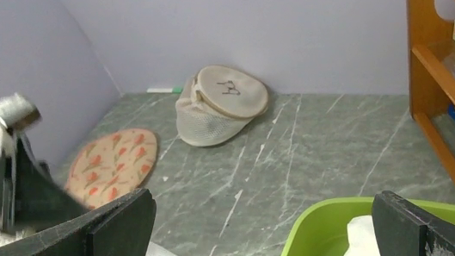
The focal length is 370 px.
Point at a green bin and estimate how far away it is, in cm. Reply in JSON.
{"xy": [316, 244], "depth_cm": 52.4}
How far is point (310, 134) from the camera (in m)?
0.73
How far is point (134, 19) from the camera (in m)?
0.85
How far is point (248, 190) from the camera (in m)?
0.67
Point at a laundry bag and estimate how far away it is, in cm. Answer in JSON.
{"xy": [223, 101], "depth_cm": 74.3}
